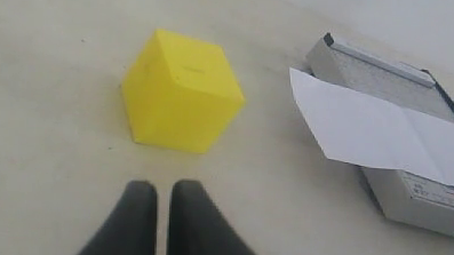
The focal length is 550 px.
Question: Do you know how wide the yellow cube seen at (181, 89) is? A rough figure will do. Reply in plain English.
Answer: The yellow cube seen at (181, 89) is approximately 0.09 meters in width.

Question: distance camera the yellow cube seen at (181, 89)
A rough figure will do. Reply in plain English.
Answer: The distance from the camera to the yellow cube seen at (181, 89) is 0.36 meters.

